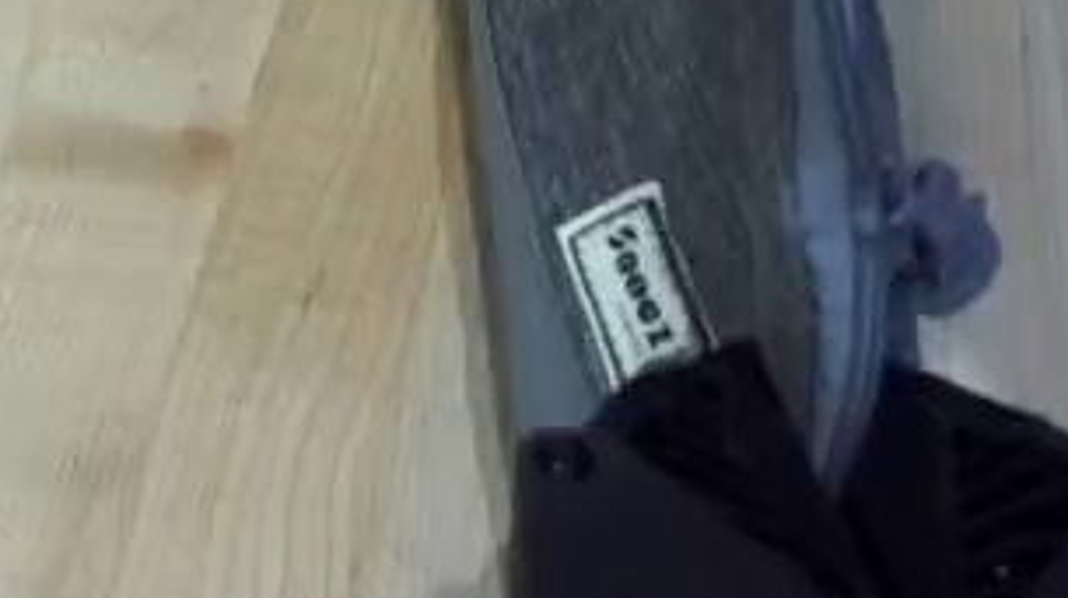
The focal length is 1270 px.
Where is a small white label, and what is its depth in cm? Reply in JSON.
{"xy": [632, 288], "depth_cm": 21.9}
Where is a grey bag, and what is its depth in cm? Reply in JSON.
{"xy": [656, 64], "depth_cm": 22.2}
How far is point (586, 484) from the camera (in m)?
0.15
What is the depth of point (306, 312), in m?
0.26
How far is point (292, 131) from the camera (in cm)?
27.9
